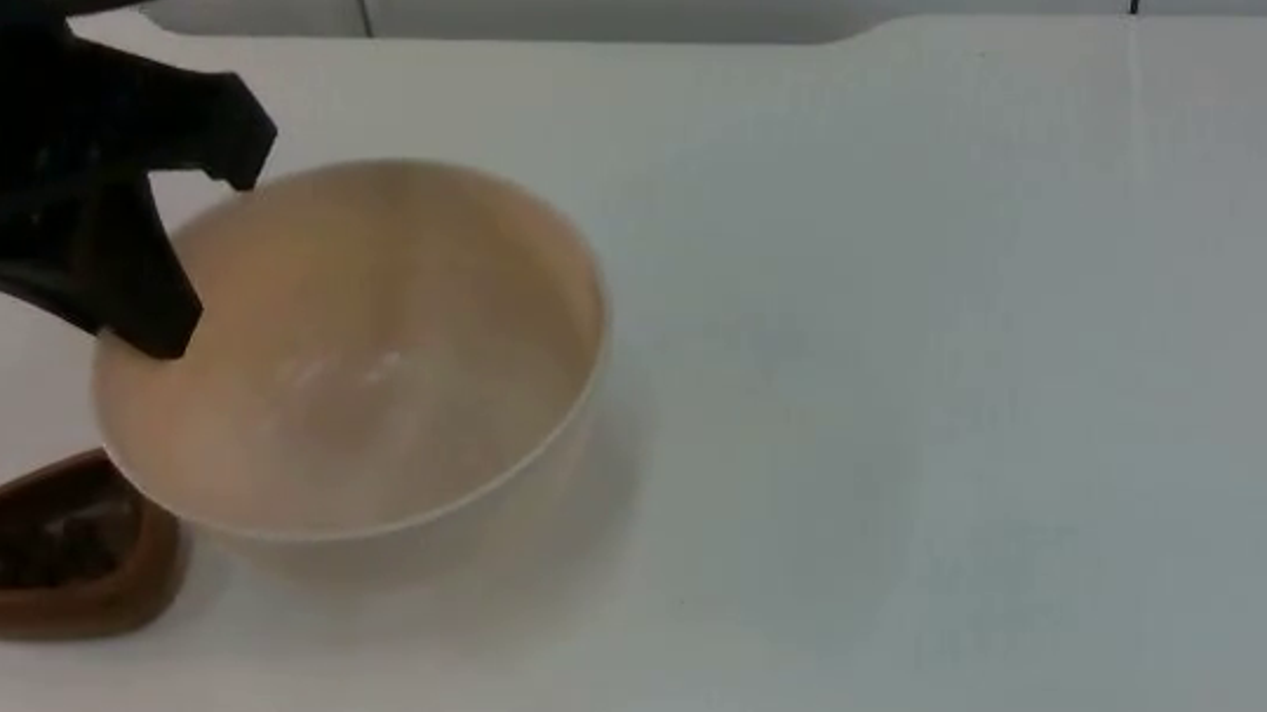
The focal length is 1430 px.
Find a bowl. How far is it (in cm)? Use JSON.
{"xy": [393, 365], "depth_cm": 52.3}
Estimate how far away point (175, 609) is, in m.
0.504
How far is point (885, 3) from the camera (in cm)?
72.8
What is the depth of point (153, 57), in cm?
74.8
